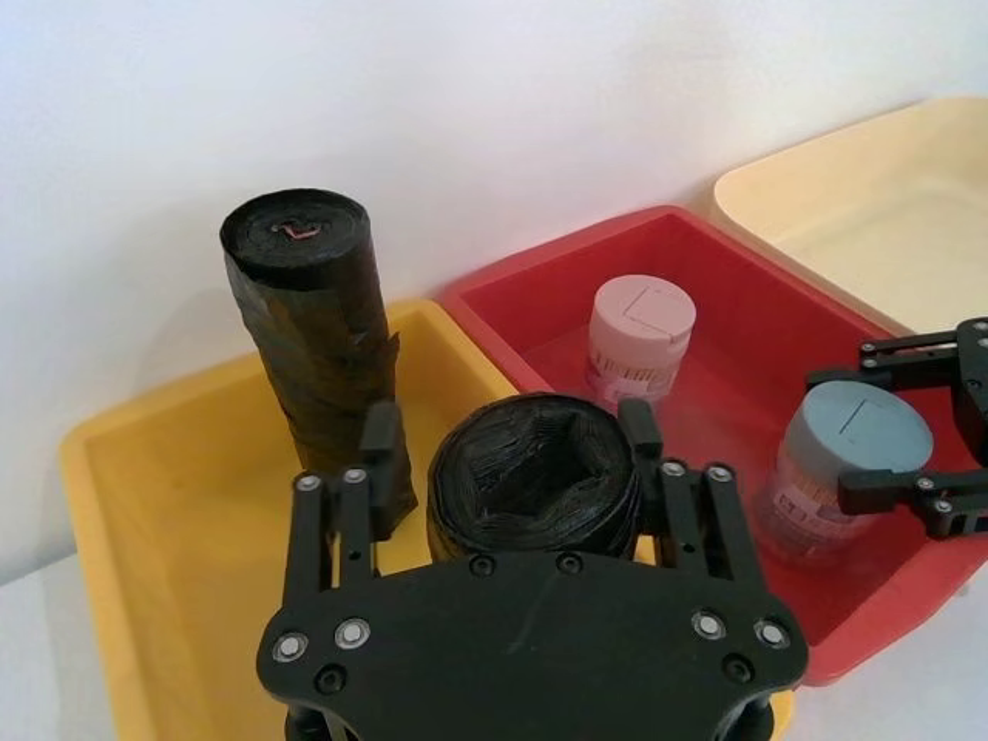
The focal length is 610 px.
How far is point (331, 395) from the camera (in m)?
0.218
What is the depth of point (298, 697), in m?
0.094
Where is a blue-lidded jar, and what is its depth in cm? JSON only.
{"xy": [852, 434], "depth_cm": 24.7}
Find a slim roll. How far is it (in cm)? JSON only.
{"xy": [311, 341], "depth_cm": 20.0}
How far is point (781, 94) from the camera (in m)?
0.425
